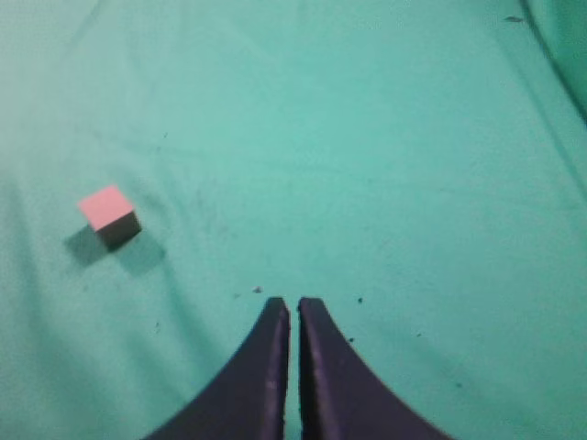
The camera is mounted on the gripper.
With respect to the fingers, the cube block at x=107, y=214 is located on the left.
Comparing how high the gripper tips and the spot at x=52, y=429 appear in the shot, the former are higher.
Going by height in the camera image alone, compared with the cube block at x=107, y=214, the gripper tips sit lower.
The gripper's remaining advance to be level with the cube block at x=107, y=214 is 7.5 inches.
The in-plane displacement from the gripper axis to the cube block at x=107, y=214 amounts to 5.0 inches to the left and 2.6 inches down.
